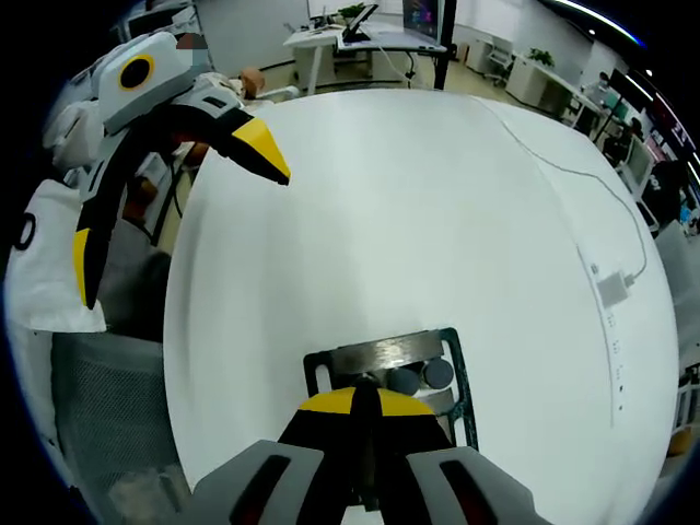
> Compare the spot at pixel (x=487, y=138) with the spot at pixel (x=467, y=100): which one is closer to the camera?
It's the spot at pixel (x=487, y=138).
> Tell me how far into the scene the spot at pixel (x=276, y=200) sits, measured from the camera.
The camera is 10.1 inches from the spot at pixel (x=276, y=200).
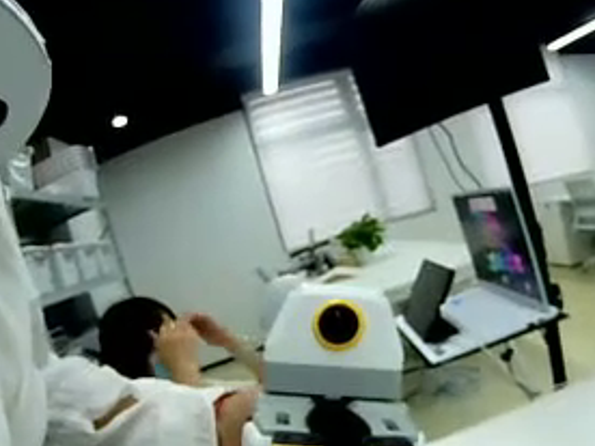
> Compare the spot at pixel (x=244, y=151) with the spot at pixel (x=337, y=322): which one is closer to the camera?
It's the spot at pixel (x=337, y=322).
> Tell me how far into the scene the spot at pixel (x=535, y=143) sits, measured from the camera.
The camera is 180.6 inches from the spot at pixel (x=535, y=143).
